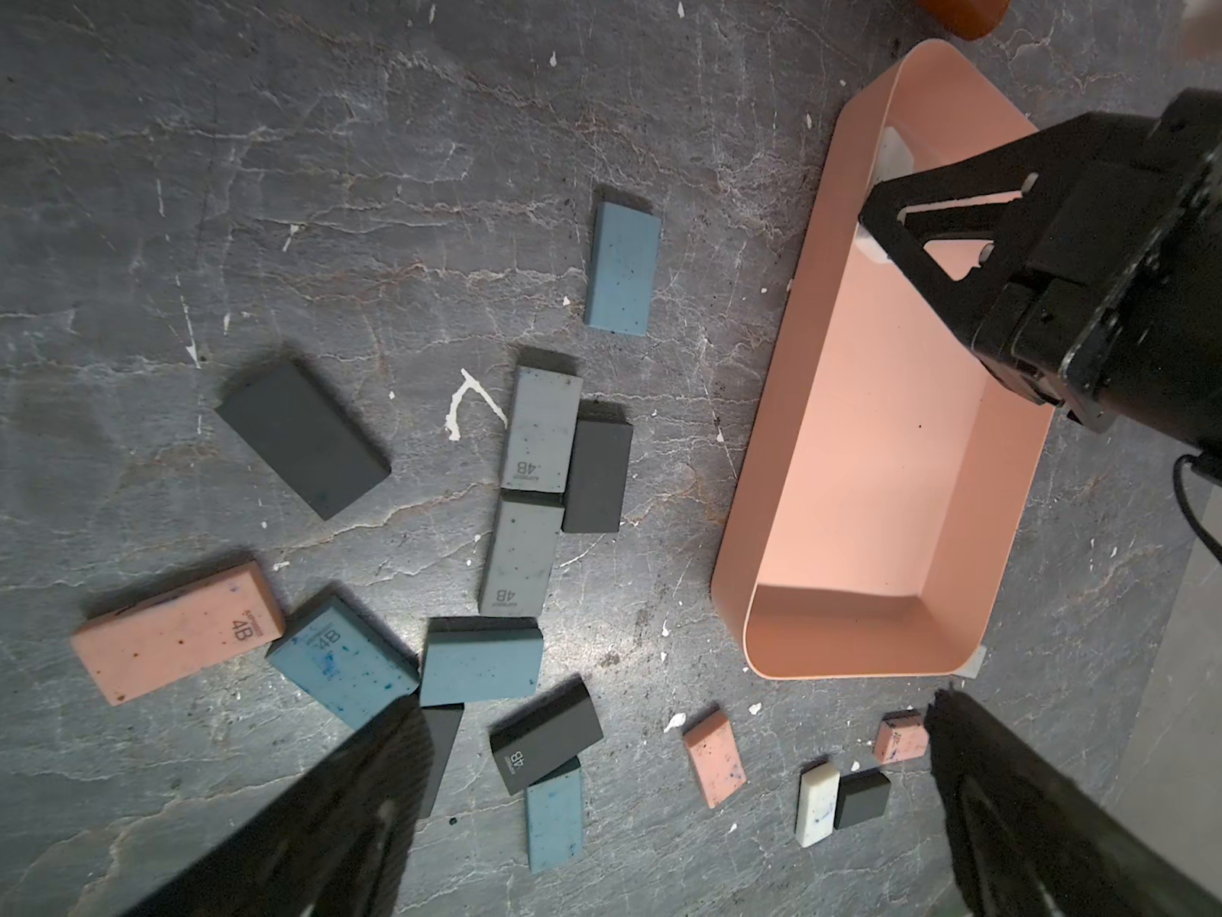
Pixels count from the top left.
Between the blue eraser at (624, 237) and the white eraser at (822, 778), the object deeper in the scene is the white eraser.
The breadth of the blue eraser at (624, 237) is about 2.5 cm.
